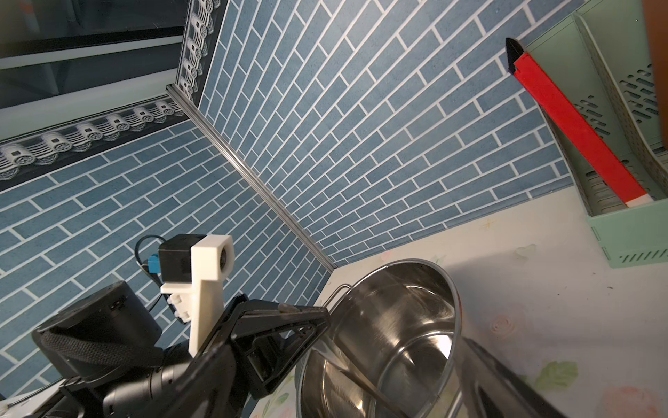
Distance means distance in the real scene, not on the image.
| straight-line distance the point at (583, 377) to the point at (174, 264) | 46.2 cm |
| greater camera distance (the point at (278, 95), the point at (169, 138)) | the point at (169, 138) |
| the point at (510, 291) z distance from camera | 42.0 cm |
